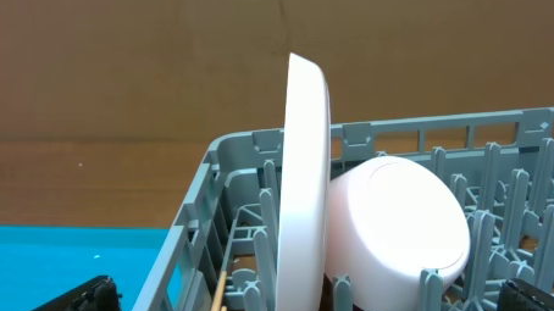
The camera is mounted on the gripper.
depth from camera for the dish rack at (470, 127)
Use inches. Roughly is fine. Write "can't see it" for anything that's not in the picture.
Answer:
15 inches
